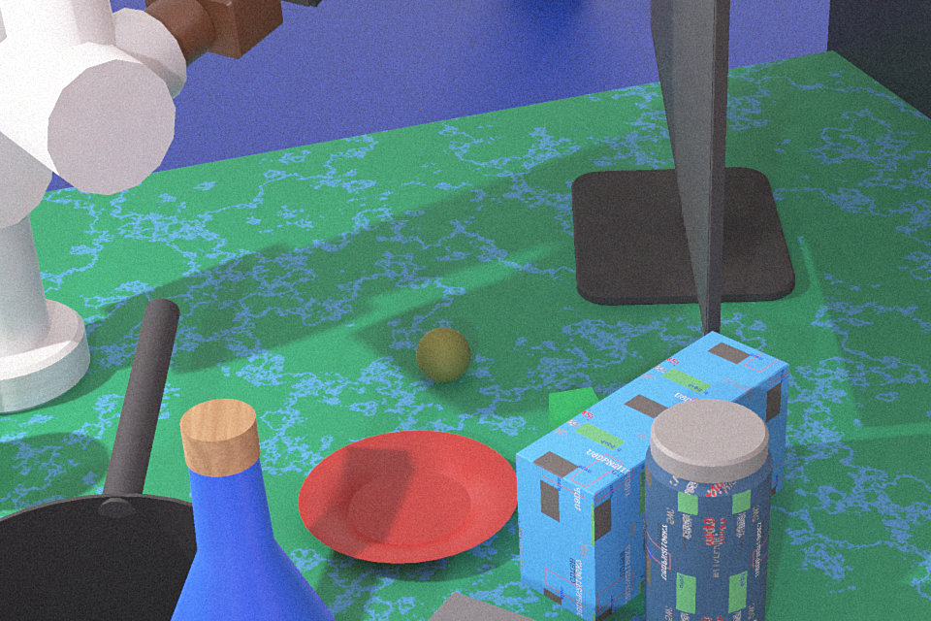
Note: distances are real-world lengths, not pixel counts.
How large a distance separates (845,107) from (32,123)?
0.85 metres

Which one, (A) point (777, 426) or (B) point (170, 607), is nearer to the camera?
(B) point (170, 607)

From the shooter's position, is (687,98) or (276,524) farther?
(687,98)

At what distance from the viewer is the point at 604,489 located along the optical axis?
0.98m

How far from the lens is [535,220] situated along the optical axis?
1471 mm

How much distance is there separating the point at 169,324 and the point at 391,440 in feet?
0.60

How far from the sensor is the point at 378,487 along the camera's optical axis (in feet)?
3.76

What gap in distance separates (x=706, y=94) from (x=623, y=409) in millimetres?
209

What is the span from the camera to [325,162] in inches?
62.59

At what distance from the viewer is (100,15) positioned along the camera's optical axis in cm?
110.7

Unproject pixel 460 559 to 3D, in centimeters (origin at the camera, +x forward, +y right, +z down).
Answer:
(108.4, -0.3, 15.5)

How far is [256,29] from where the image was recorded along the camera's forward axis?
3.942 feet

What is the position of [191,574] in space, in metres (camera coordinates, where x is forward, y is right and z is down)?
(0.722, -0.114, 0.110)

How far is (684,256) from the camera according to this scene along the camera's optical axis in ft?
4.54

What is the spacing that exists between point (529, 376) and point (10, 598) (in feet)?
1.42

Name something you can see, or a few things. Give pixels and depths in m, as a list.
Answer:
- plate (408, 497): 1.136 m
- monitor (646, 205): 1.464 m

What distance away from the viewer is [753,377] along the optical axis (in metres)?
1.07

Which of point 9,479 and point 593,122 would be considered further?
point 593,122
